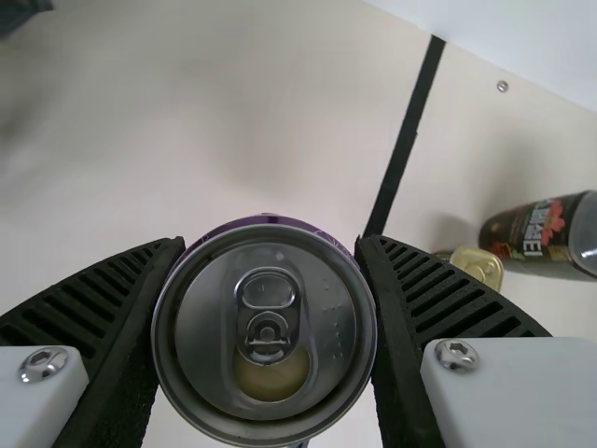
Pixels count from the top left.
What's the camera's distance to the surface at x=470, y=60? [cm] Answer in a sentence. Answer: The surface at x=470, y=60 sits about 41.1 centimeters away.
I'd like the distance from the camera to the surface at x=321, y=68. [cm] Tell me briefly. Answer: Around 38.4 centimeters.
How much distance lies between the surface at x=368, y=108 and the surface at x=470, y=60, point to point? [cm] Tell me briefly. Answer: roughly 13.8 centimeters
So how far away from us is the surface at x=205, y=102 in this picture? [cm] Tell me briefly. Answer: Depth: 36.3 centimeters.
